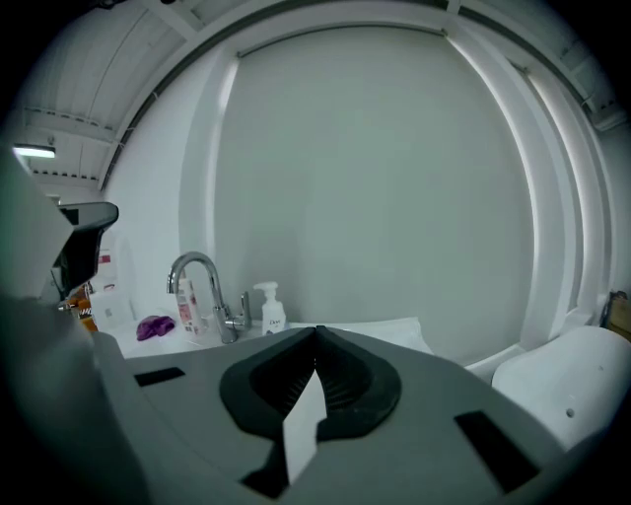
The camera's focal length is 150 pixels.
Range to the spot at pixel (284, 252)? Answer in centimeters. Approximately 49.9 centimeters.
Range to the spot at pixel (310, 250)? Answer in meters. Around 0.479 meters.
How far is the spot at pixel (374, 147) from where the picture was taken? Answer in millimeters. Estimated at 415 millimeters.
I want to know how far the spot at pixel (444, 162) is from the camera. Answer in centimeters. Close to 36.5 centimeters.
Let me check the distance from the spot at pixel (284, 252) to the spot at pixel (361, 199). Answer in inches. That's roughly 12.0 inches.
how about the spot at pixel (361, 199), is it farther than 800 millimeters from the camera No
